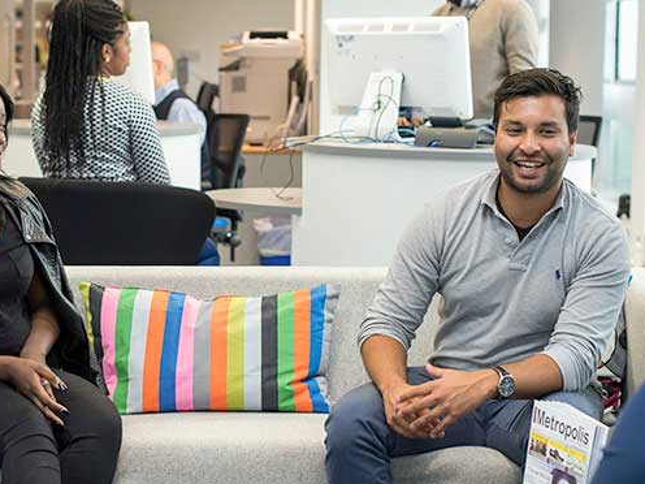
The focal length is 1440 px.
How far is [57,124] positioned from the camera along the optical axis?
172 inches

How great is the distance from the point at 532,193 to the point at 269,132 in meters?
6.49

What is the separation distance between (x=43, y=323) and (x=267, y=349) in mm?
561

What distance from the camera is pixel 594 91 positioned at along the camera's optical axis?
1307 cm

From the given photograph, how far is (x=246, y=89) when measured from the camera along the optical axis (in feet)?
32.6

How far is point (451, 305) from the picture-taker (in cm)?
318

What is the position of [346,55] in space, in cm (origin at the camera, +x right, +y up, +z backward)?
(9, 67, -515)

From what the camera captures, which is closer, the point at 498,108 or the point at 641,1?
the point at 498,108

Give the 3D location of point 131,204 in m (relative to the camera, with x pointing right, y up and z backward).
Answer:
(-0.52, 0.10, -3.93)

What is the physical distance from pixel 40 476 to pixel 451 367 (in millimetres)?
911

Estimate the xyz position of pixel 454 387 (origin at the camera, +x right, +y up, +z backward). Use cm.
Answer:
(27, -29, -295)

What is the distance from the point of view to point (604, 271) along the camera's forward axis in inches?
121

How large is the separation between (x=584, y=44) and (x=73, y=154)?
9.60m

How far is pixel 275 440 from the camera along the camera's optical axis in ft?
10.4

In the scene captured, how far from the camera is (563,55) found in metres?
13.6

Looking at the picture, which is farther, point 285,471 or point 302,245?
point 302,245

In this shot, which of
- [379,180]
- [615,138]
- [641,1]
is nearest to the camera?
[379,180]

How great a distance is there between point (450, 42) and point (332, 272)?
1.53m

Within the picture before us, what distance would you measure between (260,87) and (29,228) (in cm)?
684

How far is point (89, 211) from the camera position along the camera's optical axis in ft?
12.9

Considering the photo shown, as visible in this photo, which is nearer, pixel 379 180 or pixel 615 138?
pixel 379 180

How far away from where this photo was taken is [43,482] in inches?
113

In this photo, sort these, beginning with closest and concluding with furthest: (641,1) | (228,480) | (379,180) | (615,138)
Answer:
1. (228,480)
2. (379,180)
3. (641,1)
4. (615,138)
